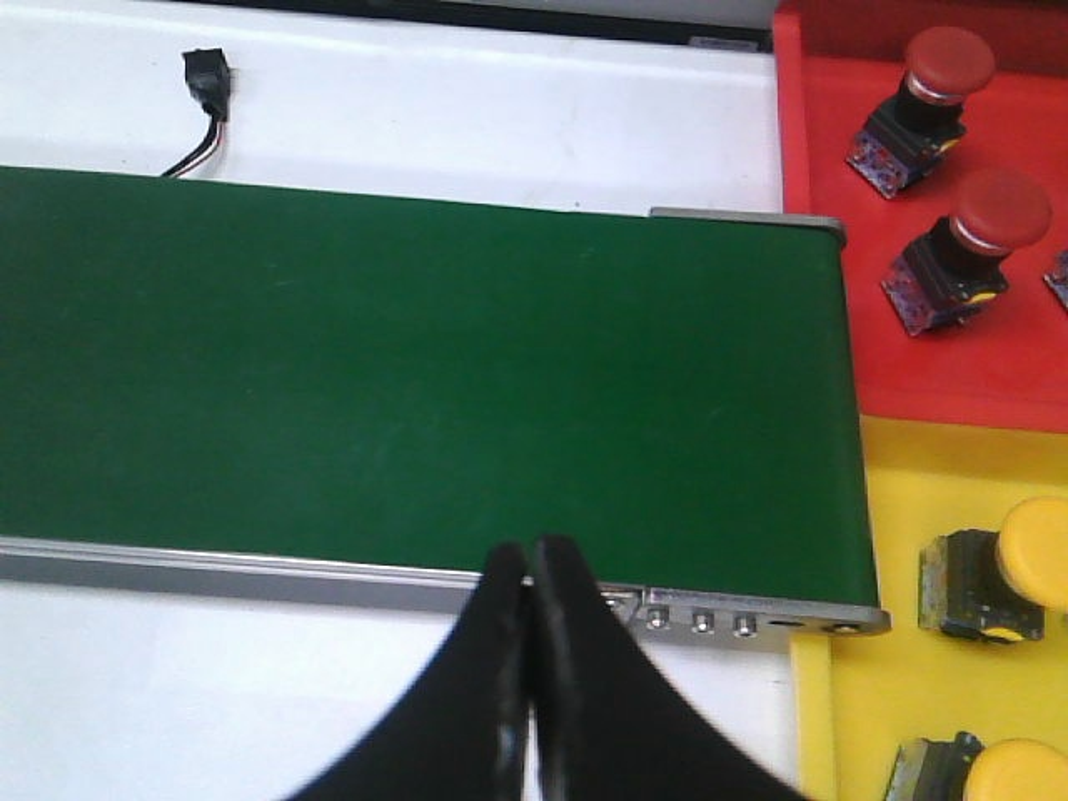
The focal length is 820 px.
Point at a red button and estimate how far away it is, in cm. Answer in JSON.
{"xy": [947, 59], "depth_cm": 35.9}
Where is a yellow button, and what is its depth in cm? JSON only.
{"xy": [1032, 541], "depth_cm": 26.6}
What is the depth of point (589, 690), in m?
0.08
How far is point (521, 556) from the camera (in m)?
0.11
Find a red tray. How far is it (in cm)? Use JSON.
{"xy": [995, 371], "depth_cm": 37.7}
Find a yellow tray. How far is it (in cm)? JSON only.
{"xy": [873, 693], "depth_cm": 31.6}
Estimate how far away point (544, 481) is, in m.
0.28
